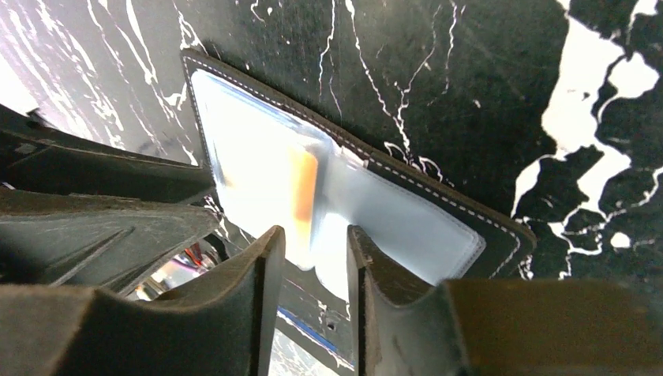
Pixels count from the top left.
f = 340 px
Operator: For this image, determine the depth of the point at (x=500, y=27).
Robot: about 7.7 centimetres
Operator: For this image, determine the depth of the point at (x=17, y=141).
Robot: about 14.3 centimetres
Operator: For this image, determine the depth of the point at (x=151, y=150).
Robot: about 27.3 centimetres
